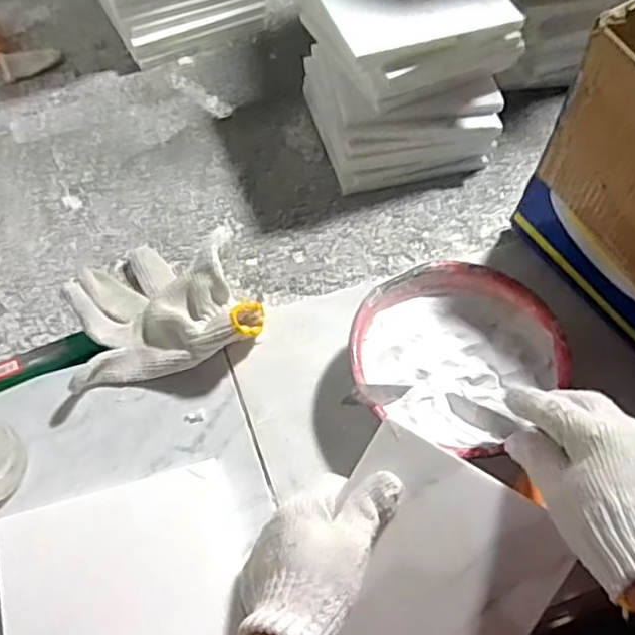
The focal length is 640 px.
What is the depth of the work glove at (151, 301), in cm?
54.1
